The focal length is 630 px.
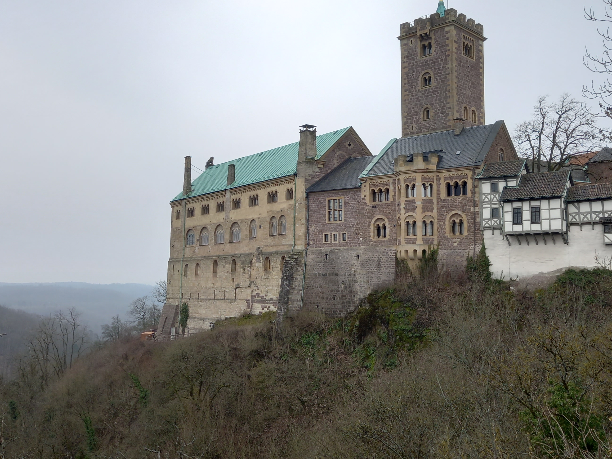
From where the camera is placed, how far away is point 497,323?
28.3m

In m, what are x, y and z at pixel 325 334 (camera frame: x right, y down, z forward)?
(1.08, 5.81, 35.59)

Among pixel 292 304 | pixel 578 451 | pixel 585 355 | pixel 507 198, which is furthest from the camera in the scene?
pixel 292 304

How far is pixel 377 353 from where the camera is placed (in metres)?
32.2

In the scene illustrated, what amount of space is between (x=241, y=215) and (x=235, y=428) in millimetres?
20041

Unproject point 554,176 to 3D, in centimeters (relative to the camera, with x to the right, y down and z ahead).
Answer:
(1219, -263, 3098)

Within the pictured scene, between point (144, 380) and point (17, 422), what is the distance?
327 inches

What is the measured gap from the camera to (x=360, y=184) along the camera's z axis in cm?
3773

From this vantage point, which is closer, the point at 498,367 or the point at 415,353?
the point at 498,367

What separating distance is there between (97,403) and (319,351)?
50.1ft

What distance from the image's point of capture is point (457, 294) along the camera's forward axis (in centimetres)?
3152

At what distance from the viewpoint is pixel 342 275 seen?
124ft

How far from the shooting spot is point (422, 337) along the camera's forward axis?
31.5 m

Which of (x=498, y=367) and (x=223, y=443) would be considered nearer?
(x=498, y=367)

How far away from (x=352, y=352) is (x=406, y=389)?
420 inches

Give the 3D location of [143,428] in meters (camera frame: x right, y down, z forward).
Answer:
(-8.04, 9.79, 31.72)

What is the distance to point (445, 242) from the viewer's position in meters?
34.0

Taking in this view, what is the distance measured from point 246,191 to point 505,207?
20249 mm

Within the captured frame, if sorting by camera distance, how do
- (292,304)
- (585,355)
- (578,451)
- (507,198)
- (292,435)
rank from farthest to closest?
(292,304)
(507,198)
(292,435)
(585,355)
(578,451)

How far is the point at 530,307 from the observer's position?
96.4ft

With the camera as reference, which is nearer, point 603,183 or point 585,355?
point 585,355

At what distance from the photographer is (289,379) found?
3094cm

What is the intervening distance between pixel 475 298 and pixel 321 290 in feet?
34.5
